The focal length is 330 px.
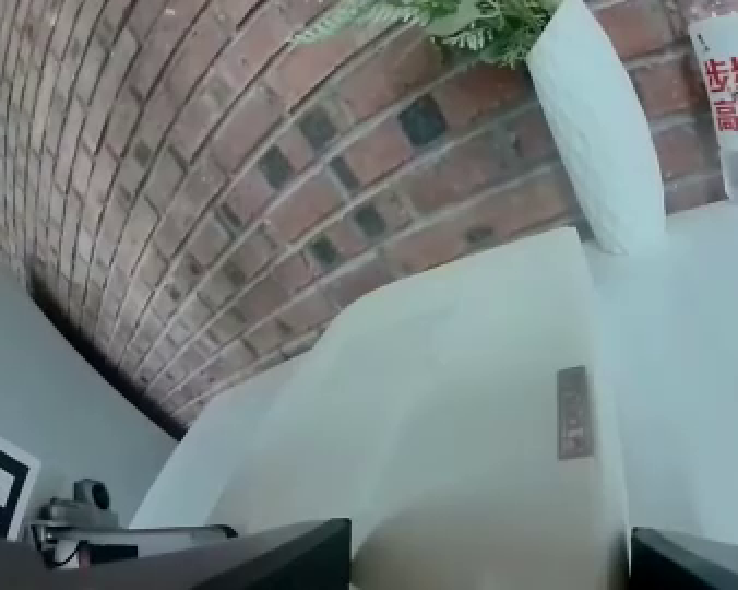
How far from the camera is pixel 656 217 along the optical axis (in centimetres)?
20.0

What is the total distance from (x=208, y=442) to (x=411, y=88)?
66.6 centimetres

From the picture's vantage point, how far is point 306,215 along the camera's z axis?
43.8cm

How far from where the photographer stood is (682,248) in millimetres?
190

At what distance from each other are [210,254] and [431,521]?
560 mm

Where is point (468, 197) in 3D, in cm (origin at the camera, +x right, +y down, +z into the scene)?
(9.8, -10.4, 34.0)

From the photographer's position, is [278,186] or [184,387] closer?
[278,186]

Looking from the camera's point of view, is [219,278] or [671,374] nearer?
[671,374]

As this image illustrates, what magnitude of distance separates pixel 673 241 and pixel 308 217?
0.398 m

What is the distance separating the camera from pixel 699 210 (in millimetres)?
205

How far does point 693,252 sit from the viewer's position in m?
0.179

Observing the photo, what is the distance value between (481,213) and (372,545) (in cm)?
32.7

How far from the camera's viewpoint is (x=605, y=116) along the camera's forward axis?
182 millimetres

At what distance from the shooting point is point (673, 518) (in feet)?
0.262

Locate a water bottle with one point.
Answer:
[734,46]

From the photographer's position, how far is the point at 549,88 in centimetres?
20.0

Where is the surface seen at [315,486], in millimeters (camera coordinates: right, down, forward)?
(-24, 69, 115)

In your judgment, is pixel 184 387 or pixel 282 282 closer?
pixel 282 282
